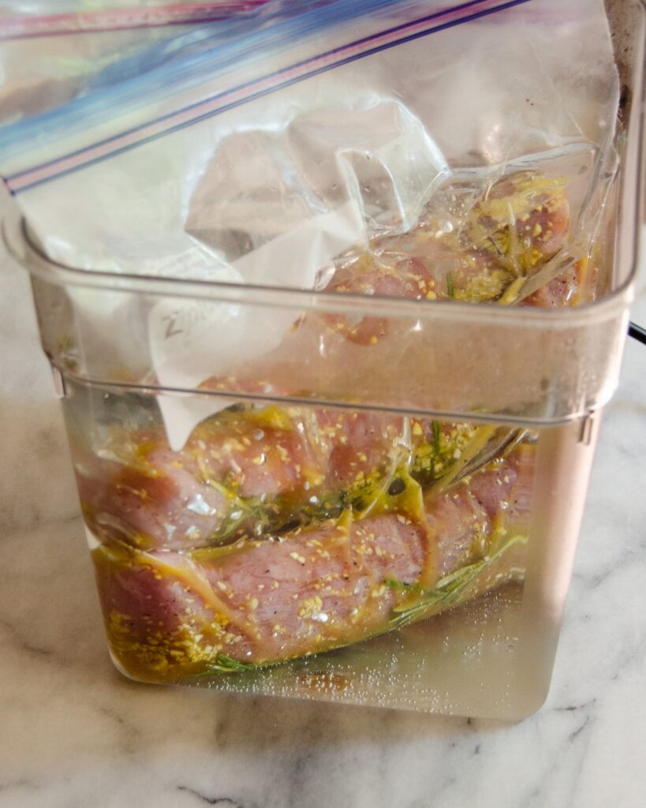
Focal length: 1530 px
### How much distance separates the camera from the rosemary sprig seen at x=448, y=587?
That's 0.661 meters.

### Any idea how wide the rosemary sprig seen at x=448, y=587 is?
Around 0.013 meters, I'd say.

